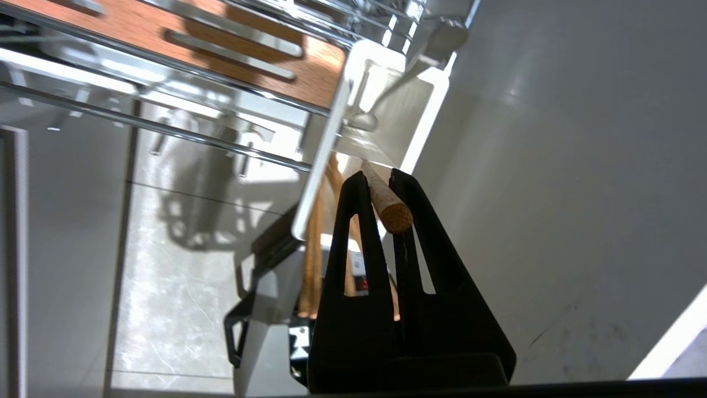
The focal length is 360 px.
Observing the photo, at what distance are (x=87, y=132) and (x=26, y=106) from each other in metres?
0.136

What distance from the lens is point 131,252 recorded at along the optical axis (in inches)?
34.95

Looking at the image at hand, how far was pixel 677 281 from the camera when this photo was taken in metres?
0.123

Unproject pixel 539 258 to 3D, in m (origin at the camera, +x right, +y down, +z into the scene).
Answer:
(0.097, 0.030, 0.186)

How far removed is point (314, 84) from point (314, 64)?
0.013 metres

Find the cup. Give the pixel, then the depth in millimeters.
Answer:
(425, 104), 262 millimeters

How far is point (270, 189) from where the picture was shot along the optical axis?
88.8 centimetres

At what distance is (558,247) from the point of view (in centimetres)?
17.6

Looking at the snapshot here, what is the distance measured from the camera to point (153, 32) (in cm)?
21.7

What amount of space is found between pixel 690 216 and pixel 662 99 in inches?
1.92

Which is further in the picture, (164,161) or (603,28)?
(164,161)

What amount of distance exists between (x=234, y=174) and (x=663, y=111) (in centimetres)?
82.5

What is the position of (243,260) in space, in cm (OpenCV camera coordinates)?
(-28.6, 15.7, 95.5)

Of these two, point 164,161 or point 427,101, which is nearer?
point 427,101

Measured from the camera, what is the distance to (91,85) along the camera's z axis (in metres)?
0.297

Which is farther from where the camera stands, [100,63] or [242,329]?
[242,329]

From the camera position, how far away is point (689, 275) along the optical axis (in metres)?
0.121

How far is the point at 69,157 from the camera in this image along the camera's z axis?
0.476 meters
